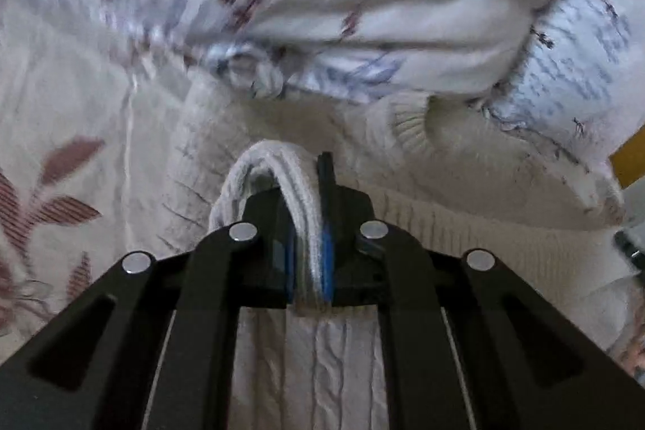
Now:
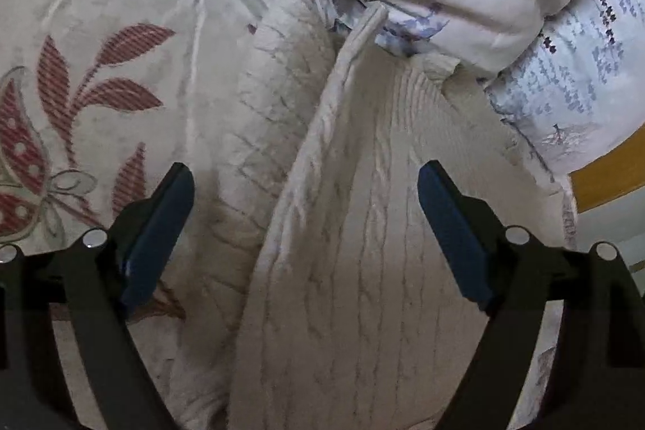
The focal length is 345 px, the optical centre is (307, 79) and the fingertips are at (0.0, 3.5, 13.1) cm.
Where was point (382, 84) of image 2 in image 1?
[338, 143]
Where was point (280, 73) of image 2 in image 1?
[192, 169]
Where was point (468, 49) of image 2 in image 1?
[438, 79]
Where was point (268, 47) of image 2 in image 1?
[181, 145]
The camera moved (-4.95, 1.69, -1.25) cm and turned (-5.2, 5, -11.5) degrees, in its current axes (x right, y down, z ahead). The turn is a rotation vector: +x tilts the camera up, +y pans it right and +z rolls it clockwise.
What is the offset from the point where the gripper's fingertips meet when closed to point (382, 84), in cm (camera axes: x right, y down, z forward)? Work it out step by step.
Match in image 1: (338, 143)
Lens distortion: small
Corrected for the turn = (338, 143) rotated by (5.2, -5, 11.5) degrees = (298, 113)
Shift in x = 298 - 382 = -84 px
Pixels from centre = 298 - 307 = -9 px
Depth = (focal length × move right - pixels from centre × move ahead) / shift = (345 × (-4.95) - (-9) × (-1.25)) / (-84) = (-1707.75 - 11.25) / (-84) = -1719 / (-84) = 20.5 cm
Right of the camera = (x - centre x) × depth / focal length = (382 - 307) × 20.5 / 345 = 4.5 cm
Down from the camera = (y - centre y) × depth / focal length = (84 - 79) × 20.5 / 345 = 0.3 cm
From the fingertips = (right, down, depth) - fingertips = (4.5, 0.3, 20.5) - (0.0, 3.5, 13.1) = (4.5, -3.2, 7.4) cm
Between the fingers? no
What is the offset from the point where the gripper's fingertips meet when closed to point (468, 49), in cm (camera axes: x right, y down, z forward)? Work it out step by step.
Match in image 1: (438, 79)
Lens distortion: too large to triangulate
Depth by eye ≈ 22.6 cm
Right of the camera ≈ 11.4 cm
Down from the camera ≈ -2.2 cm
From the fingertips = (right, down, depth) - fingertips = (11.4, -2.2, 22.6) - (0.0, 3.5, 13.1) = (11.4, -5.7, 9.5) cm
Between the fingers? no
